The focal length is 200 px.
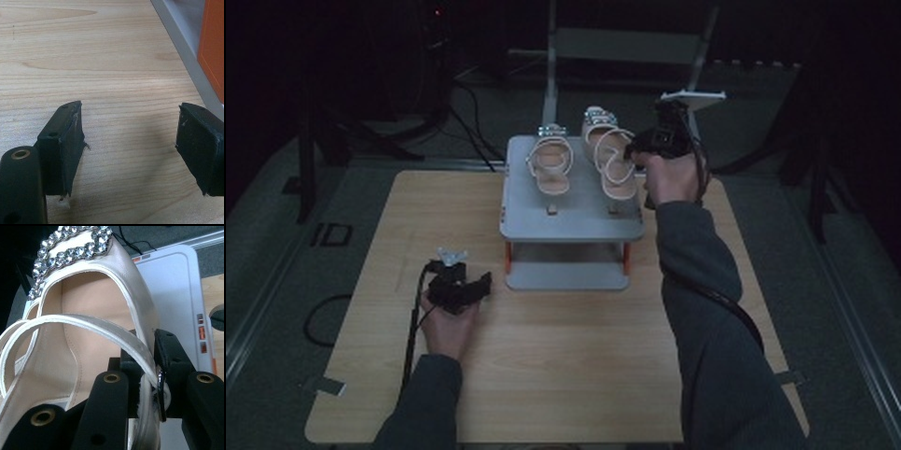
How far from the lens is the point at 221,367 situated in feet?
0.994

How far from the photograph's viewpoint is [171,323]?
0.183 m

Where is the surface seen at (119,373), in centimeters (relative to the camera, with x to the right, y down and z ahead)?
(0.3, 1.3, 7.8)

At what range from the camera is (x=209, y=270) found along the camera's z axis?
1008 mm

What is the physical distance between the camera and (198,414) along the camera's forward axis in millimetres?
60

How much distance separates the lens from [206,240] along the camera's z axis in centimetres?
105.4

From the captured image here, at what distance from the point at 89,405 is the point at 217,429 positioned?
35mm

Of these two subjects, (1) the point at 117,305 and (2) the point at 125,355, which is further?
(1) the point at 117,305

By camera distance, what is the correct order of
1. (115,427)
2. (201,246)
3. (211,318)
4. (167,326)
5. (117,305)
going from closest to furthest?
(115,427)
(117,305)
(167,326)
(211,318)
(201,246)

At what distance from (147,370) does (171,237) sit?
1285mm

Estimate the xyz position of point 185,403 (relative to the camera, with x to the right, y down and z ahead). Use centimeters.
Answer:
(2.8, 2.5, 7.4)

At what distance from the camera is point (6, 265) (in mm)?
1326

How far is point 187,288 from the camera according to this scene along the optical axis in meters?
0.186

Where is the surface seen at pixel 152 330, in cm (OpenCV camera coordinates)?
(2.3, -0.4, 11.1)

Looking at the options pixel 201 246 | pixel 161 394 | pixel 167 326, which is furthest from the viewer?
pixel 201 246

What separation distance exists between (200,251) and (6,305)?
48.45 inches

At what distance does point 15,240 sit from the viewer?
1.303 metres

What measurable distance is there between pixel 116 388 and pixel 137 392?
1.8 cm

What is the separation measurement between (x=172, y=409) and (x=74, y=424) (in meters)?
0.037

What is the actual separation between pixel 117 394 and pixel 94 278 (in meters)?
0.121

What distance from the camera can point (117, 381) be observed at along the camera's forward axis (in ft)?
0.240

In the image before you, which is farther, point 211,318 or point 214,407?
point 211,318

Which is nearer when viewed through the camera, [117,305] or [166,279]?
[117,305]
